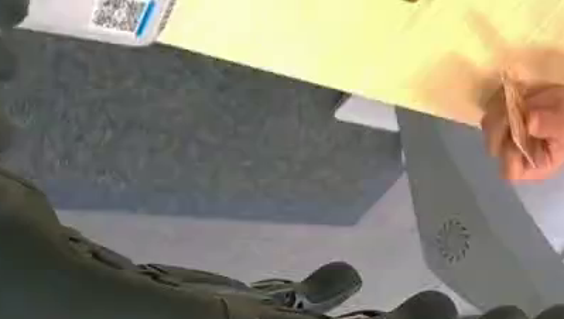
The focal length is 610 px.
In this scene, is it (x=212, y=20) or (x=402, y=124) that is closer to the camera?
(x=212, y=20)

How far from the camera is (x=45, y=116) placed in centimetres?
138.8

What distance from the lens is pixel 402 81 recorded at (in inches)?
17.68

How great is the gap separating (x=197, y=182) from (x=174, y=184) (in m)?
0.06

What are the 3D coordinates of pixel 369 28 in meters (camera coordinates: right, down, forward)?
(0.058, -0.086, 0.398)

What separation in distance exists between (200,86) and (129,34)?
45.29 inches

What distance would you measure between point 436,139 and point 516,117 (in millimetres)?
921

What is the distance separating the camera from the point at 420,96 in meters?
0.47

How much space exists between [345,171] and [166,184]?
551 millimetres

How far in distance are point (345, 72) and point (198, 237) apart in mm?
1585

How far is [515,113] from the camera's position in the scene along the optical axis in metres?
0.48

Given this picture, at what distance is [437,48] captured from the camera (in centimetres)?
43.4

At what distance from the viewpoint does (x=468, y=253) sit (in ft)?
4.21

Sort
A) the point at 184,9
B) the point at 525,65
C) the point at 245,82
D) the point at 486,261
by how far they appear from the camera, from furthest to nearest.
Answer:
the point at 245,82, the point at 486,261, the point at 525,65, the point at 184,9

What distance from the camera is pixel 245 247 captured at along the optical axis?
2.09 meters

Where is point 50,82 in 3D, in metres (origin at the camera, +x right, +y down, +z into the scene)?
(-0.452, -0.156, 1.320)

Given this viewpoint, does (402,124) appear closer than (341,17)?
No

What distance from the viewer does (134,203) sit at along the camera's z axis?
172.1cm

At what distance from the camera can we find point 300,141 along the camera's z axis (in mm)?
1733

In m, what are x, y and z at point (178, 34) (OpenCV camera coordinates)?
(-0.055, -0.070, 0.355)

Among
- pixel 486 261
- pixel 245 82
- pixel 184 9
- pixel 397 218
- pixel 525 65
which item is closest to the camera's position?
pixel 184 9

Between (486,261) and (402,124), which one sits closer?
(486,261)

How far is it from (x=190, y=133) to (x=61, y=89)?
0.32 m
